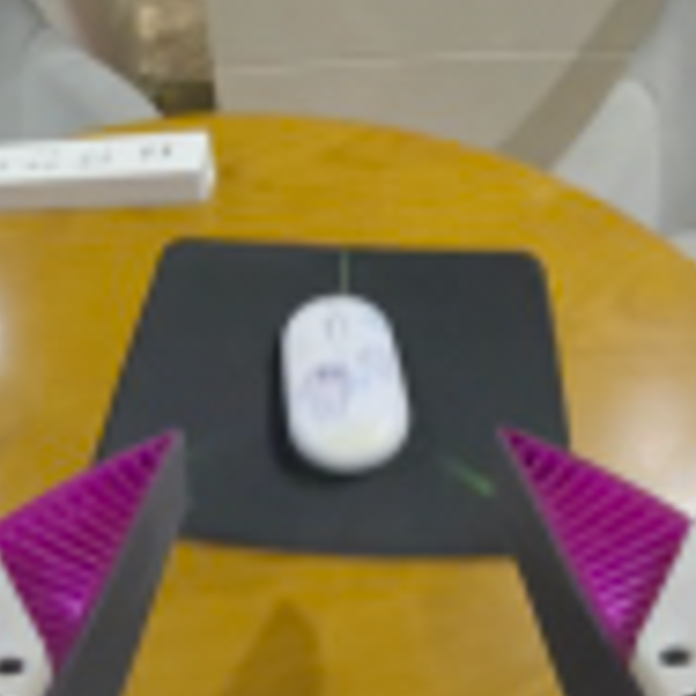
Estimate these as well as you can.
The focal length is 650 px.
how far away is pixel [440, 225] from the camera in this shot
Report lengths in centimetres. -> 42.1
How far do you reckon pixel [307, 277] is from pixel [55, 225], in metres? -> 0.190
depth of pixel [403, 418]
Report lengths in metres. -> 0.319
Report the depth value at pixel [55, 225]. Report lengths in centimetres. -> 42.5
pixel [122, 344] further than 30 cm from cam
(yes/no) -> Yes.
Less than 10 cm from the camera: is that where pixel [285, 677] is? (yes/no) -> No.
